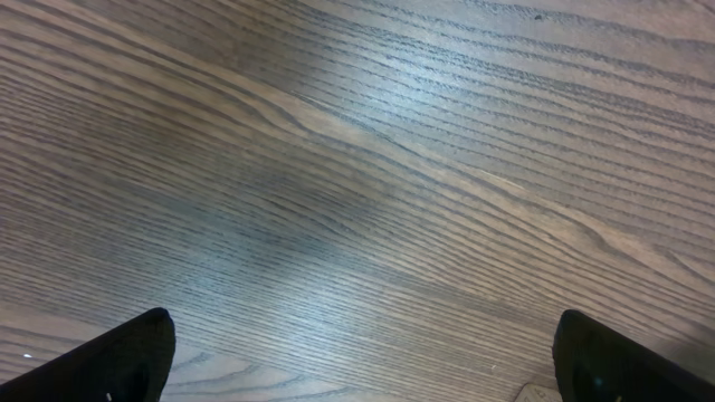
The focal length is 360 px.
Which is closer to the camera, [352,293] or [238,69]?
[238,69]

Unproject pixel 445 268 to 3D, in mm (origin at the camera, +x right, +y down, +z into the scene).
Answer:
(52, 40, 220)

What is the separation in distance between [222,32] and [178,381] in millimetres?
204

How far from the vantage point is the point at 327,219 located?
201mm

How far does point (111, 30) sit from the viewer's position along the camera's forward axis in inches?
6.36

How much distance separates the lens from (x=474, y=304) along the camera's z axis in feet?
0.756

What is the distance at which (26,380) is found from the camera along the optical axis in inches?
2.44

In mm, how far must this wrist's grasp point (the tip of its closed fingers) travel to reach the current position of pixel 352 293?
124

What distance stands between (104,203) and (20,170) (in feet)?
0.129

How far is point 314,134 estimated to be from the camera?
186 millimetres

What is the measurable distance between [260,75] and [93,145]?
0.089 m

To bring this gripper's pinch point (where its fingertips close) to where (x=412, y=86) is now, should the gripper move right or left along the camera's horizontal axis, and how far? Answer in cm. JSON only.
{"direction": "right", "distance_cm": 2.8}

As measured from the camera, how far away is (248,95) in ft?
0.579

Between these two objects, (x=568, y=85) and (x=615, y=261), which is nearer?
(x=568, y=85)

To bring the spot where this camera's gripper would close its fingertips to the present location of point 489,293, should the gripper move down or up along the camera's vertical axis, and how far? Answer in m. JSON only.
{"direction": "down", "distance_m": 0.024}

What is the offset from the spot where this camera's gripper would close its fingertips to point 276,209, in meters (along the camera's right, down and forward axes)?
(-0.044, -0.030, 0.101)

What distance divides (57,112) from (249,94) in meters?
0.090

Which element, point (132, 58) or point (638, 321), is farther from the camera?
point (638, 321)

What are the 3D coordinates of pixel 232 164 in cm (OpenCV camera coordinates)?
(-6.5, -1.9, 18.6)

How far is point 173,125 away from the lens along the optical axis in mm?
177

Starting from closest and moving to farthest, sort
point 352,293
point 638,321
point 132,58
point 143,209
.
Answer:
point 132,58, point 143,209, point 352,293, point 638,321

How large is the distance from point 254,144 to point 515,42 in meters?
0.143

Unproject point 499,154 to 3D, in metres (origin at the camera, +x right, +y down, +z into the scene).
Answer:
(0.078, -0.026, 0.201)

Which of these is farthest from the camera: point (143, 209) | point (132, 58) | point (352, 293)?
point (352, 293)

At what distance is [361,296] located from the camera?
0.219m

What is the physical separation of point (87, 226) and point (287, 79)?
0.424 ft

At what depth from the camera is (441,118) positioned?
7.51 inches
